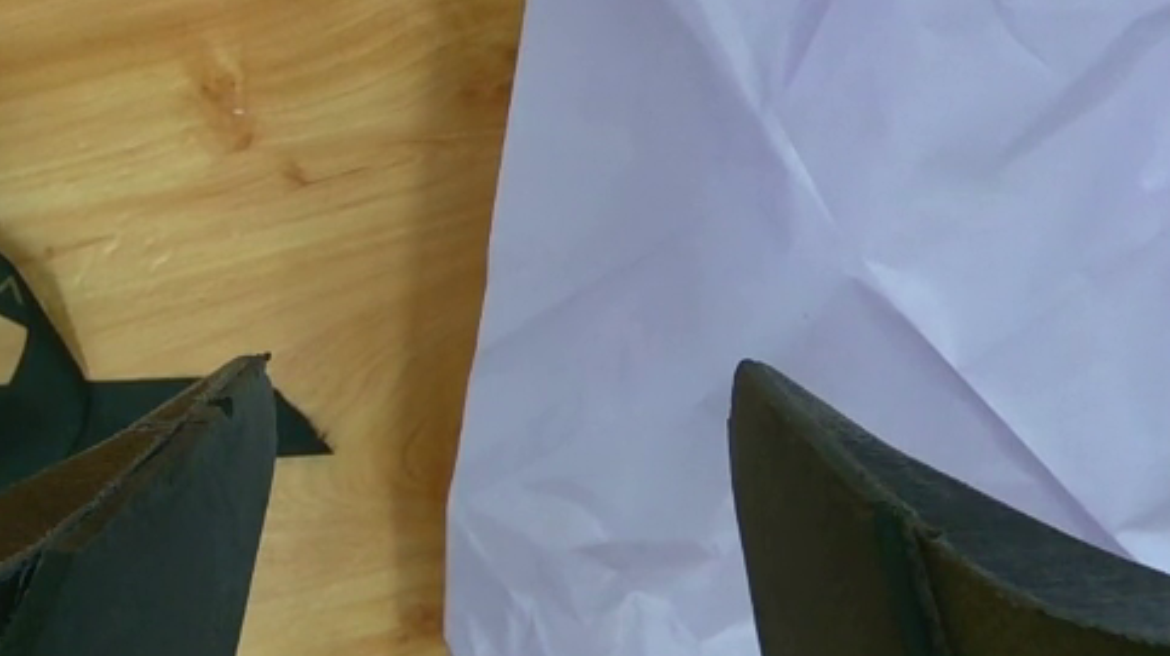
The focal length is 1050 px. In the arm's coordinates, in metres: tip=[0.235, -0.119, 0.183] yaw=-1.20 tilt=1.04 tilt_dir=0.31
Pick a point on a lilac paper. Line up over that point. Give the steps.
Lilac paper: at (1013, 107)
Where the gripper would land: (446, 395)
Error right in the picture ≈ 0.189 m
Error up in the picture ≈ 0.098 m
Picture right, in the arm's axes = (cos(yaw), sin(yaw)) = (cos(-1.20), sin(-1.20)) = (0.362, -0.932)
Picture up, in the arm's axes = (-sin(yaw), cos(yaw)) = (0.932, 0.362)
Move = error right * picture right + error up * picture up = 0.189 * (0.362, -0.932) + 0.098 * (0.932, 0.362) = (0.160, -0.141) m
Goal = tip + move = (0.235, -0.119) + (0.160, -0.141) = (0.395, -0.260) m
Length of the move = sqrt(0.160^2 + (-0.141)^2) = 0.213 m
Lined up already (within 0.02 m)? 0.213 >= 0.02, so no
